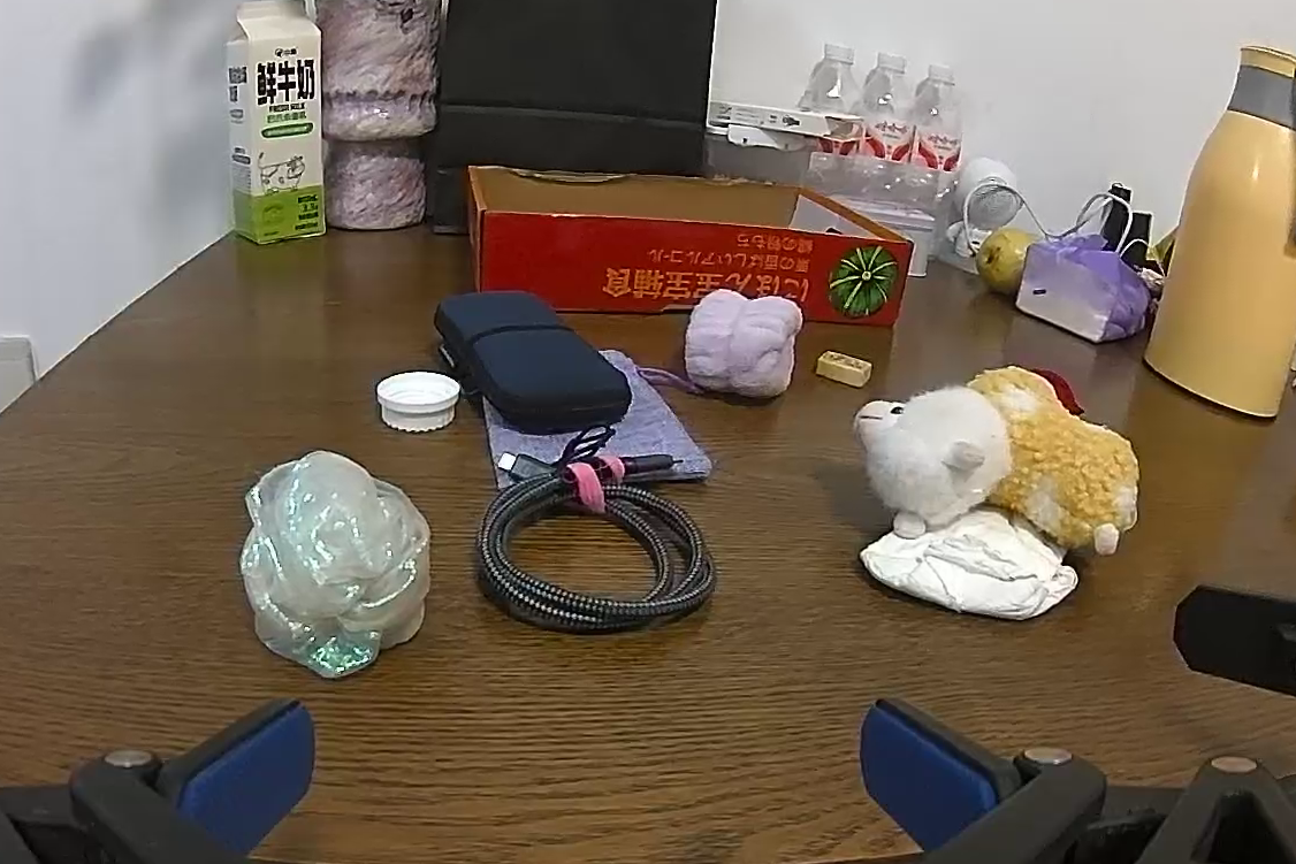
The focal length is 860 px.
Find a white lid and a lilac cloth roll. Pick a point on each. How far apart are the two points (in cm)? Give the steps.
White lid: pixel (418, 402), depth ≈ 41.0 cm
Lilac cloth roll: pixel (744, 344), depth ≈ 45.1 cm
Difference across the image ≈ 16.9 cm
Depth difference = 45.1 - 41.0 = 4.1 cm
Straight-line distance = sqrt(difference across the image^2 + depth difference^2) = sqrt(16.9^2 + 4.1^2) = 17.4 cm
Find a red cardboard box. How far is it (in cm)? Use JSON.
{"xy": [686, 269], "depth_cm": 58.7}
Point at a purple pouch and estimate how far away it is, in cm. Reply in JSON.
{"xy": [652, 430], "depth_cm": 42.2}
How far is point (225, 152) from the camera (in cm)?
84.7
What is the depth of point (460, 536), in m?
0.338
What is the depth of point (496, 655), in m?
0.279
